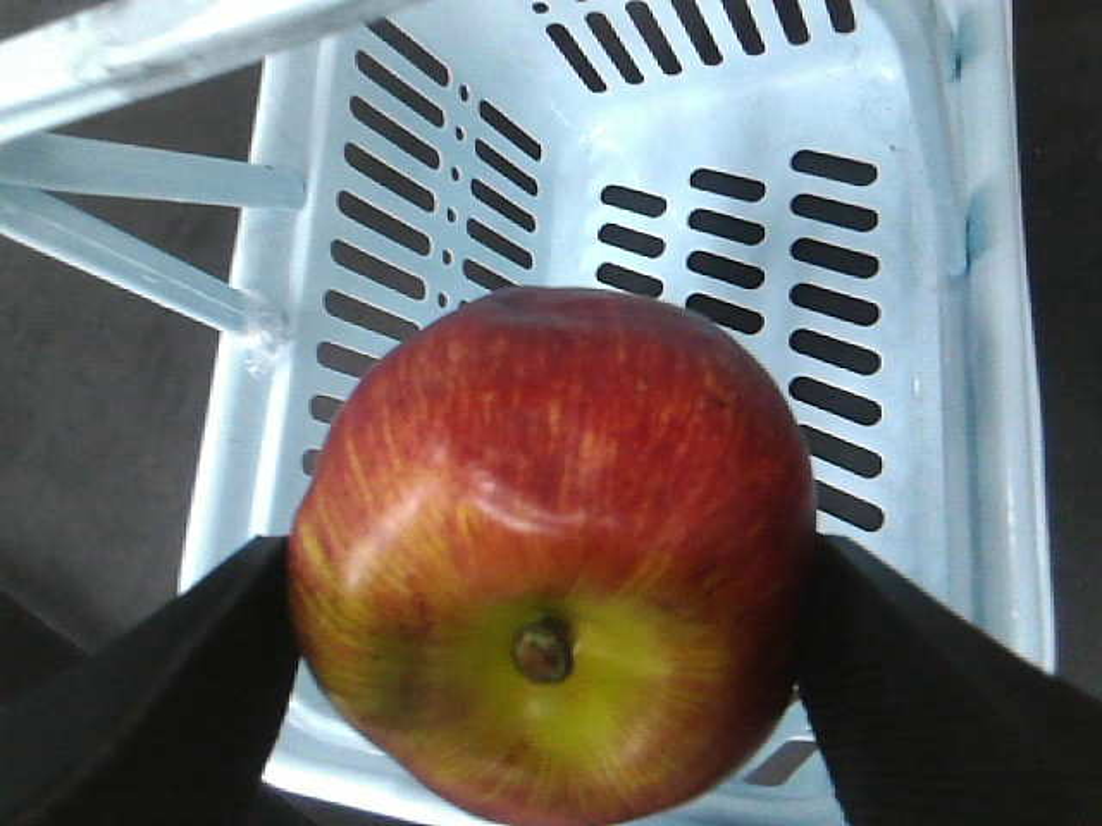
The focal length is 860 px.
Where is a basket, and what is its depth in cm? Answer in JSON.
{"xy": [789, 171], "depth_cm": 32.5}
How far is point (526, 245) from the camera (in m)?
0.334
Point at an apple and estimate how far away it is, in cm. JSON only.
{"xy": [553, 534], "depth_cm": 9.2}
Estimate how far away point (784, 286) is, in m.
0.317
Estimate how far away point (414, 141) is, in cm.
30.4
